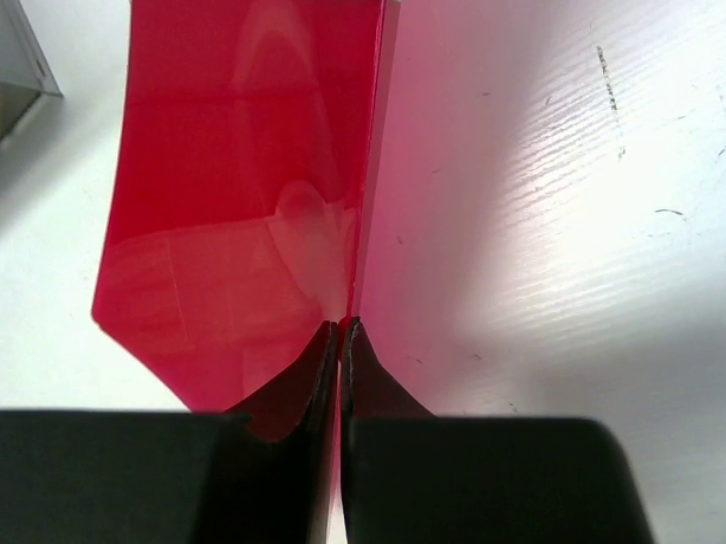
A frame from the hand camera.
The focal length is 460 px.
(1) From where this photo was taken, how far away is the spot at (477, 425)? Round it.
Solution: 0.03 meters, roughly.
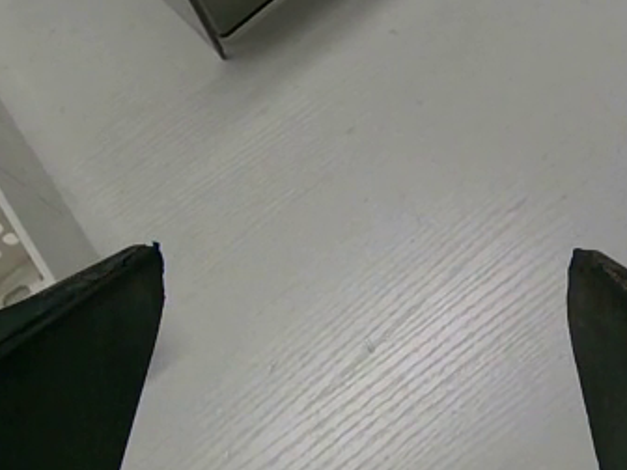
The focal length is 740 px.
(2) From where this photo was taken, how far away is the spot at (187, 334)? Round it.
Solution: 0.38 meters, roughly.
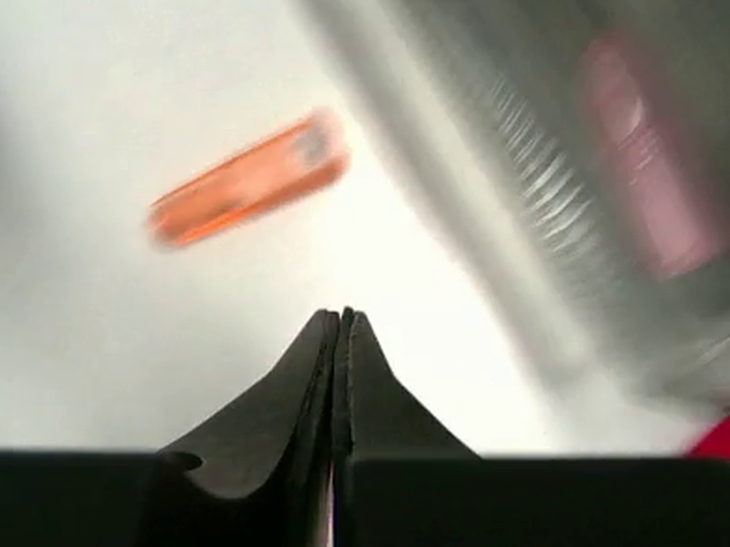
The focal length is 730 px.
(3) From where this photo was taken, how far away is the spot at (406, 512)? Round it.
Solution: 0.03 meters, roughly.
